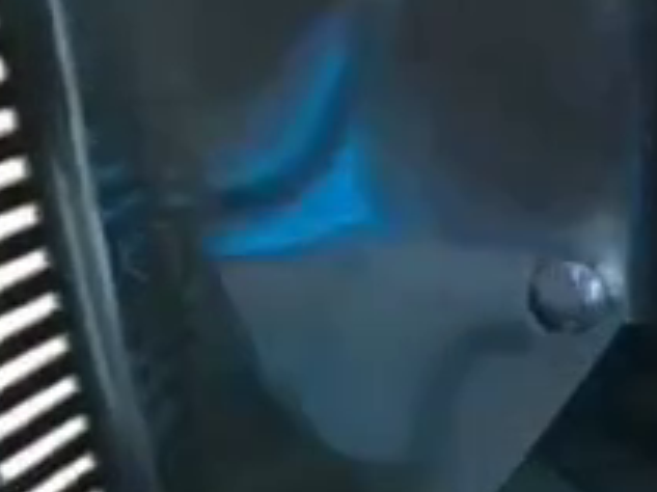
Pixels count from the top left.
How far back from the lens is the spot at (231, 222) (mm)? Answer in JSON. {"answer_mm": 203}
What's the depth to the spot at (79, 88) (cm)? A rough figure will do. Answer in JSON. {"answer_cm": 20}
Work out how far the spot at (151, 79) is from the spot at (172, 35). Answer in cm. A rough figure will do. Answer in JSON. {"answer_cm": 1}
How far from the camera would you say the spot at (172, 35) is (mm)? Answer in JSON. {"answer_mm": 194}
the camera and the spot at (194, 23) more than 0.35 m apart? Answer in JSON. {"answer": false}
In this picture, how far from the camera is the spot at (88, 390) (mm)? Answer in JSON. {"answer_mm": 214}
